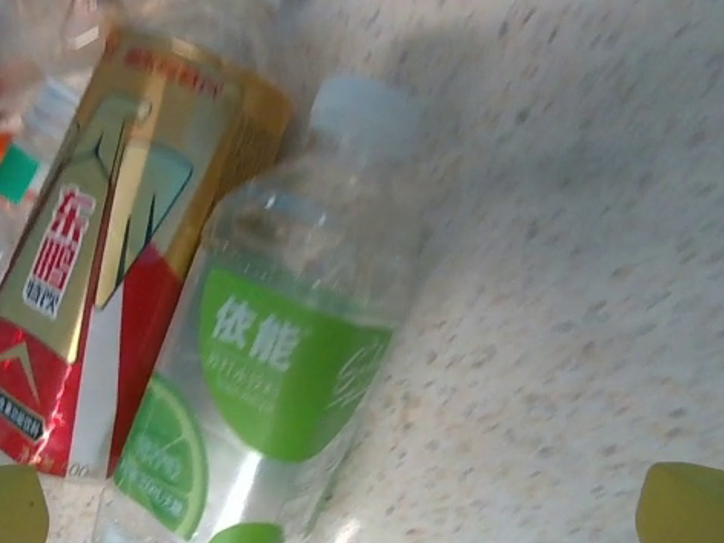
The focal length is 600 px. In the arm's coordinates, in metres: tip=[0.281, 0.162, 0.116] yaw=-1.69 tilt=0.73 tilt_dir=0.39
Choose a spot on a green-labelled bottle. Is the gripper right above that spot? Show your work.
Green-labelled bottle: at (275, 390)
Going straight down, the gripper lands at: (472, 432)
Error right in the picture ≈ -0.039 m
Error up in the picture ≈ 0.014 m
Picture right, in the arm's axes = (cos(yaw), sin(yaw)) = (cos(-1.69), sin(-1.69)) = (-0.119, -0.993)
Picture up, in the arm's axes = (-sin(yaw), cos(yaw)) = (0.993, -0.119)
Move = error right * picture right + error up * picture up = -0.039 * (-0.119, -0.993) + 0.014 * (0.993, -0.119) = (0.019, 0.037) m
Goal = tip + move = (0.281, 0.162) + (0.019, 0.037) = (0.300, 0.199) m
Distance to move = sqrt(0.019^2 + 0.037^2) = 0.042 m
Lined up (within 0.02 m)? 0.042 >= 0.02, so no
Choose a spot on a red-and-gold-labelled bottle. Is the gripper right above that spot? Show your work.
Red-and-gold-labelled bottle: at (114, 283)
Going straight down, the gripper lands at: (472, 432)
Error right in the picture ≈ -0.090 m
Error up in the picture ≈ 0.046 m
Picture right, in the arm's axes = (cos(yaw), sin(yaw)) = (cos(-1.69), sin(-1.69)) = (-0.119, -0.993)
Picture up, in the arm's axes = (-sin(yaw), cos(yaw)) = (0.993, -0.119)
Move = error right * picture right + error up * picture up = -0.090 * (-0.119, -0.993) + 0.046 * (0.993, -0.119) = (0.056, 0.084) m
Goal = tip + move = (0.281, 0.162) + (0.056, 0.084) = (0.337, 0.246) m
Distance to move = sqrt(0.056^2 + 0.084^2) = 0.101 m
Lined up (within 0.02 m)? 0.101 >= 0.02, so no
